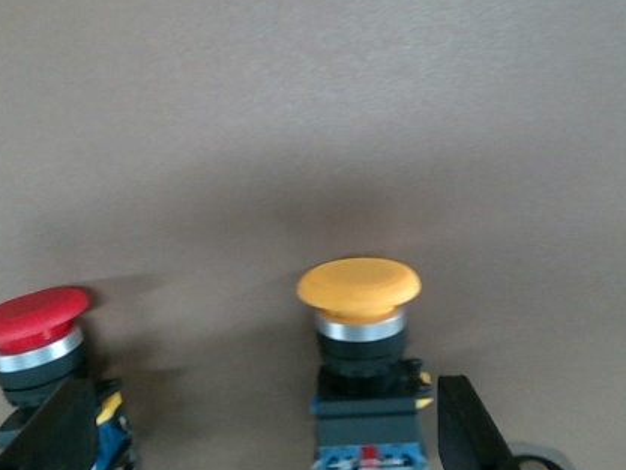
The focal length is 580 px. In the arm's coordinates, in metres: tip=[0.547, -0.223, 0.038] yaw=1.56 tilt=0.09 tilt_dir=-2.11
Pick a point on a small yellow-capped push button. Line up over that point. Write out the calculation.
Small yellow-capped push button: pixel (359, 290)
Where the gripper would land: (284, 331)
Gap right in the image ≈ 0.027 m
Gap up in the image ≈ 0.023 m
Image right, in the arm's axes = (cos(yaw), sin(yaw)) = (cos(1.56), sin(1.56)) = (0.011, 1.000)
Image up, in the arm's axes = (-sin(yaw), cos(yaw)) = (-1.000, 0.011)
Move = gap right · image right + gap up · image up = 0.027 · (0.011, 1.000) + 0.023 · (-1.000, 0.011) = (-0.023, 0.027) m
Goal = tip + move = (0.547, -0.223) + (-0.023, 0.027) = (0.524, -0.196) m
Length of the move = √((-0.023)² + 0.027²) = 0.035 m
Lined up before moving (within 0.02 m)? 0.035 ≥ 0.02, so no
